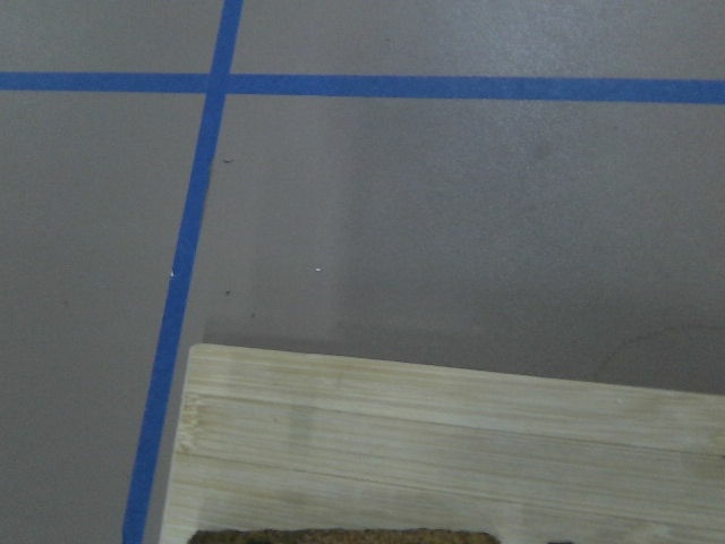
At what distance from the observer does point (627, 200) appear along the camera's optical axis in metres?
0.209

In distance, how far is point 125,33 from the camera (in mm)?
269

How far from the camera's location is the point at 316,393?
0.198 m

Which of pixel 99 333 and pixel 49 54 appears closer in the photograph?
pixel 99 333

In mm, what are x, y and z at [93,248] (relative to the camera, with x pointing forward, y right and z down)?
(248, -128, -10)

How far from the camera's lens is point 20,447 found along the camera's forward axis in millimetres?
235

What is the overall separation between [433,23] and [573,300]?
0.455 feet

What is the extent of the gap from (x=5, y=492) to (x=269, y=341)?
139 millimetres

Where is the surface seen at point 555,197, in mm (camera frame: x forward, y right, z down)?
(214, 78, -30)

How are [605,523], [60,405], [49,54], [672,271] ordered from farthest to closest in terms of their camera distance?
1. [49,54]
2. [60,405]
3. [672,271]
4. [605,523]

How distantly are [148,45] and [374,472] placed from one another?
0.230 meters

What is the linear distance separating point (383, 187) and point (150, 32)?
0.150 meters

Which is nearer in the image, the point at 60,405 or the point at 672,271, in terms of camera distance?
the point at 672,271

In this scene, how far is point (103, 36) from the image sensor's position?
0.889 feet

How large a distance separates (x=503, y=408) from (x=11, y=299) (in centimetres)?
23.1

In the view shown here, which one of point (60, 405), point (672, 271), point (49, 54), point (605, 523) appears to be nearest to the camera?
point (605, 523)

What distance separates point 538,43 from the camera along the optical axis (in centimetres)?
22.8

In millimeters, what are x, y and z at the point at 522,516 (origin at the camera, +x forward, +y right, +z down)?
(177, 54, 83)

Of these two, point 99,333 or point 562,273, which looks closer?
point 562,273

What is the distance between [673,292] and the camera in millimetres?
199

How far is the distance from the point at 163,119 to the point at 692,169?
0.235m

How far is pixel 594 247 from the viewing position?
0.681ft

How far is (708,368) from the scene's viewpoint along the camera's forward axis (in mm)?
192
